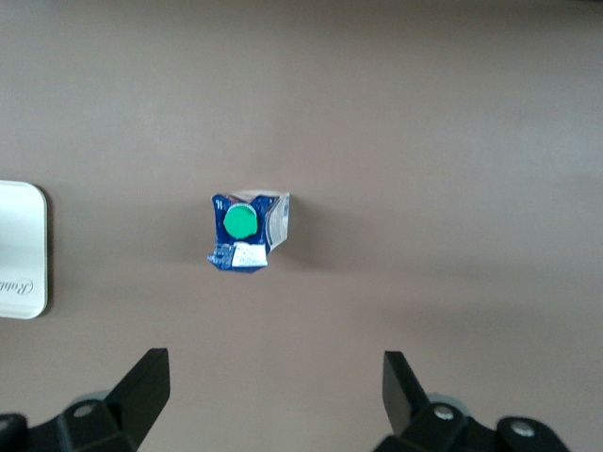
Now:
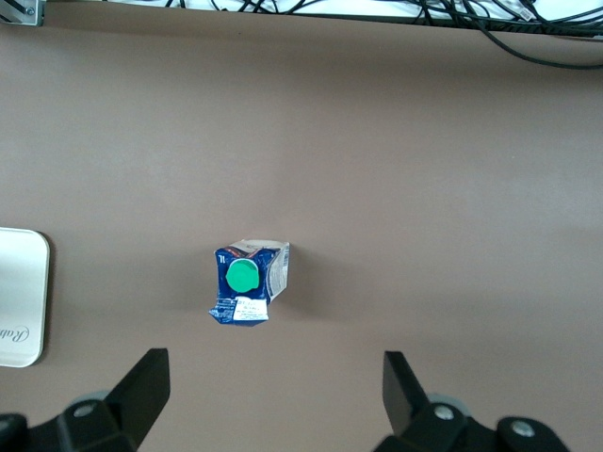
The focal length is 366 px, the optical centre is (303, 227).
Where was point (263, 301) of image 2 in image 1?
[262, 247]
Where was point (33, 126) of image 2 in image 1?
[18, 73]
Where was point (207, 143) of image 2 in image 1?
[202, 90]
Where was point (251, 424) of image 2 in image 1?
[254, 371]
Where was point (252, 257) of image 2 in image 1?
[250, 203]
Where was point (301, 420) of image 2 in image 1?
[303, 367]
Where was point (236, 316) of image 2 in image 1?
[234, 262]
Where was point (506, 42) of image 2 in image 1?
out of view
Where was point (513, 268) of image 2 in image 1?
[518, 218]
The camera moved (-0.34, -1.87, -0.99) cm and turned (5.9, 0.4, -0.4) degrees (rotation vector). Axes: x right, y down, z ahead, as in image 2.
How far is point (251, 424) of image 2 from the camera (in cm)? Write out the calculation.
In image 1: (254, 371)
Lens distortion: small
With the camera's turn undone = (254, 371) rotated by (-5.9, -0.4, 0.4) degrees = (248, 416)
Disparity in y = 416 - 424 = -8 px, too small to triangulate
Estimated depth ≈ 57.3 cm
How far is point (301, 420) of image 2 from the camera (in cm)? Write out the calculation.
In image 1: (303, 367)
Lens distortion: small
With the camera's turn undone = (303, 367) rotated by (-5.9, -0.4, 0.4) degrees = (299, 412)
Disparity in y = 412 - 420 = -8 px, too small to triangulate
Estimated depth ≈ 57.0 cm
